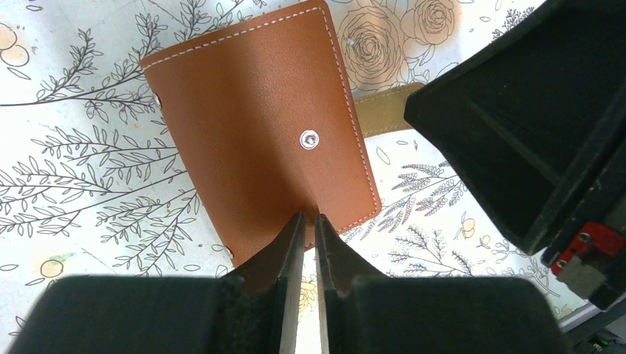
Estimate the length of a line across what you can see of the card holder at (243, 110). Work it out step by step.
Real size ≈ 10.2 cm
Edges: (251, 19), (344, 231)
Size in the image = √((344 − 251)² + (231 − 19)²) = 232 px
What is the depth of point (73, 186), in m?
0.133
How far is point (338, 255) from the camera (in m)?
0.094
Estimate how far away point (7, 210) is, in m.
0.127
